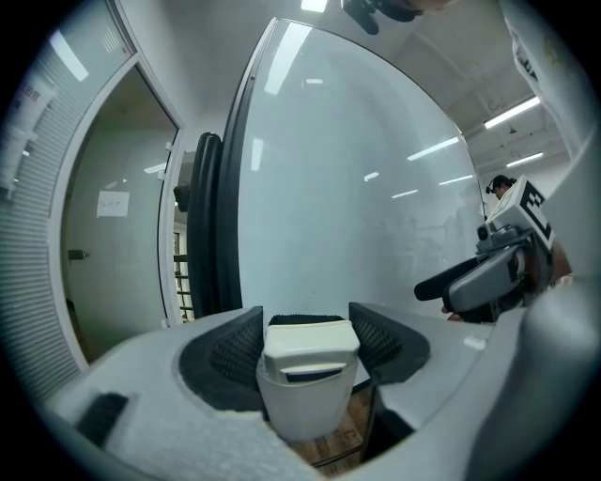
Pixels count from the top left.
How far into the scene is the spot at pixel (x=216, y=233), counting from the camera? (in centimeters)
10.1

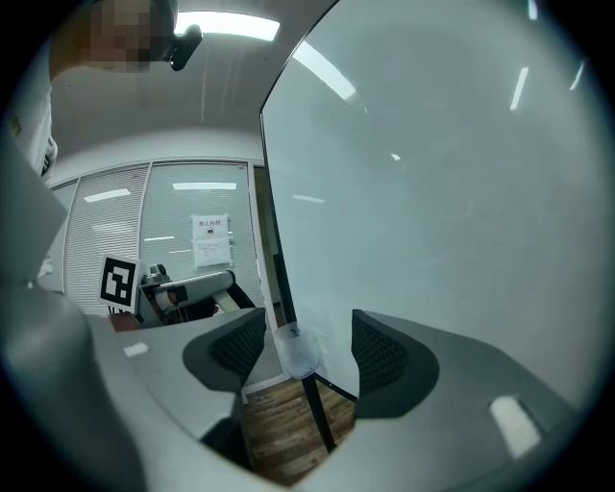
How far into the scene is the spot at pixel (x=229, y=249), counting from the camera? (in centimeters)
121.3

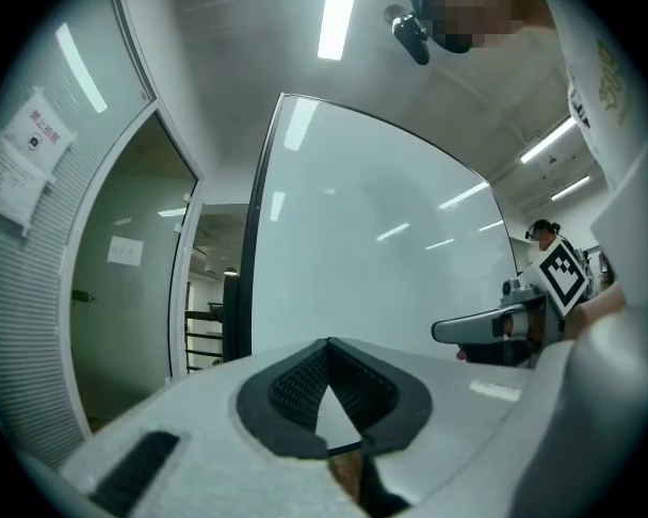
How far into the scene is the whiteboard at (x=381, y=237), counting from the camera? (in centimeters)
30.9

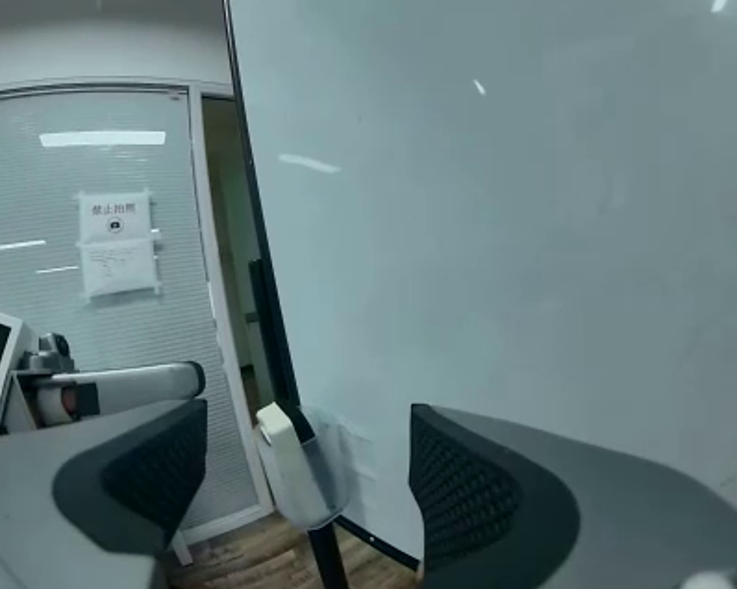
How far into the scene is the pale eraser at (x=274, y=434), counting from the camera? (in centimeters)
20.7

